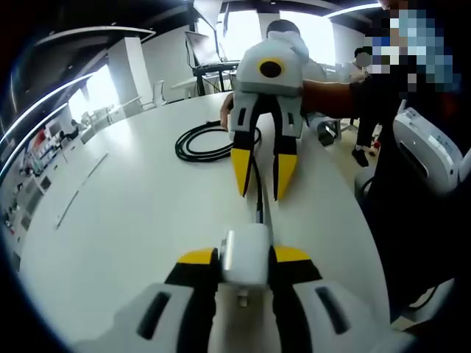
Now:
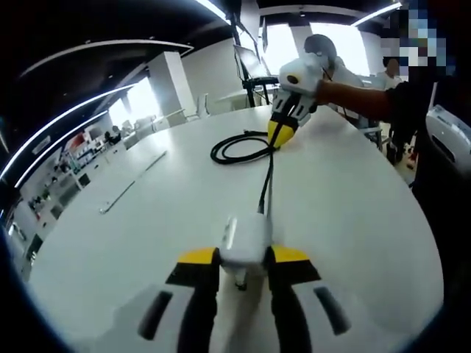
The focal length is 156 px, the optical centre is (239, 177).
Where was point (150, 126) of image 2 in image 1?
[105, 118]
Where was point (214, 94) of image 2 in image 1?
[171, 80]
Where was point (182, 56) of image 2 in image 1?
[142, 41]
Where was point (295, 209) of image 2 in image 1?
[203, 233]
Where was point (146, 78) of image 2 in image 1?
[105, 65]
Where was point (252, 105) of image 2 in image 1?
[203, 92]
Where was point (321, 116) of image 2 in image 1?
hidden
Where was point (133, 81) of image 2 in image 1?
[93, 69]
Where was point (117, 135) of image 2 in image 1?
[75, 130]
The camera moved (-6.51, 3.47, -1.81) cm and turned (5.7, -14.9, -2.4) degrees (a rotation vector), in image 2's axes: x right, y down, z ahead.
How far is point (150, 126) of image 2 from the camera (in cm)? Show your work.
Same point in image 1: (105, 118)
Lens distortion: too large to triangulate
Estimated depth ≈ 228.1 cm
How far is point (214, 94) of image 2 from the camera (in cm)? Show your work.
Same point in image 1: (171, 80)
Lens distortion: too large to triangulate
Estimated depth ≈ 424.4 cm
